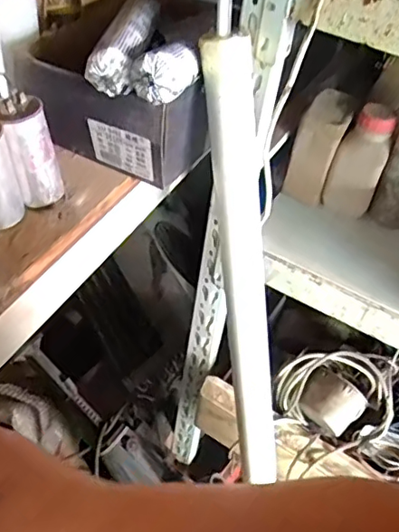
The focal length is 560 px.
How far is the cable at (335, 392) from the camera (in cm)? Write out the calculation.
Edges: (274, 398), (393, 398)
True span: about 18.7 cm
Span in pixels = 393 - 274 = 119 px
Depth = focal length * true span / span in pixels = 560 * 18.7 / 119 = 88.0 cm
